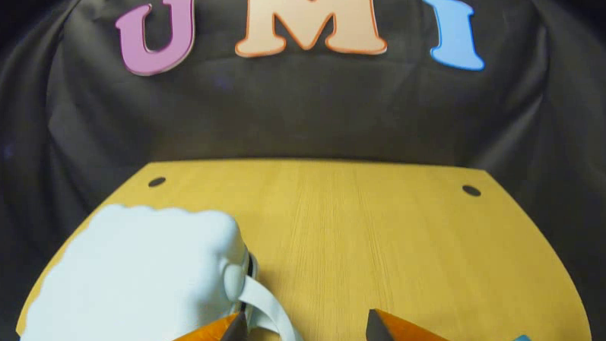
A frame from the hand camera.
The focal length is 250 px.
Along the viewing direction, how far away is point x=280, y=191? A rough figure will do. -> 20 in
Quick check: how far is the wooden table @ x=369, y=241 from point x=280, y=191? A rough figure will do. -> 9 in
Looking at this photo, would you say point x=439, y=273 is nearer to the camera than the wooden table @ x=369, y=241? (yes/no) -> Yes
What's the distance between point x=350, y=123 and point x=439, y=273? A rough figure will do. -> 17 in
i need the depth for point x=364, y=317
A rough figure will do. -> 9 in
